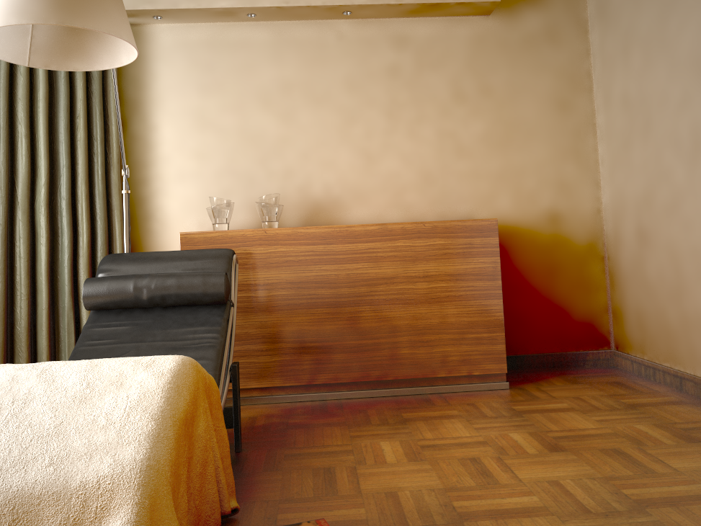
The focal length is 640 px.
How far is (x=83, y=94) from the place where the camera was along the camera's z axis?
10.9ft

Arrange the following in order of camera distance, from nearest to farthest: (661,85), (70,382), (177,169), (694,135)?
1. (70,382)
2. (694,135)
3. (661,85)
4. (177,169)

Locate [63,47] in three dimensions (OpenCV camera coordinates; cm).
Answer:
(-96, -72, 206)

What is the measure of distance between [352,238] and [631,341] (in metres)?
1.71

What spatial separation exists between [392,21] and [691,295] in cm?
223

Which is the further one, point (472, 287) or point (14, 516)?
point (472, 287)

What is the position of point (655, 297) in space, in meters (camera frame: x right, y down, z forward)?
(1.60, 0.18, 3.38)

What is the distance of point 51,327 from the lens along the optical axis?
3.28 meters

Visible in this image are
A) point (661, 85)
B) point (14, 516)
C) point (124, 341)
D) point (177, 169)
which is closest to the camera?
point (14, 516)

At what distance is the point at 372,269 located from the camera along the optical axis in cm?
335

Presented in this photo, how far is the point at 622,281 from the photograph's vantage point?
12.2ft

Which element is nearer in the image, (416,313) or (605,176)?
(416,313)

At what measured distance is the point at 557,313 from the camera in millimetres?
3873

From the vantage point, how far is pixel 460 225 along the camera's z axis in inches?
133

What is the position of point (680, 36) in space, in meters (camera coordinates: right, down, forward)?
(1.57, -1.07, 2.95)

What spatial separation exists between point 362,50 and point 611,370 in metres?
2.39

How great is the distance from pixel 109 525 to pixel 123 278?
1479 millimetres

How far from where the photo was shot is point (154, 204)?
370 cm

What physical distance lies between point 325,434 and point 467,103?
2155mm

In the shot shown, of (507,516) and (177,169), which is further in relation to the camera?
(177,169)

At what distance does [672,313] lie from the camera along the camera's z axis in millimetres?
3236

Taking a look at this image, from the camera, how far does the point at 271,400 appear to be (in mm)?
3341

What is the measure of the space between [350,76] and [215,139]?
894mm
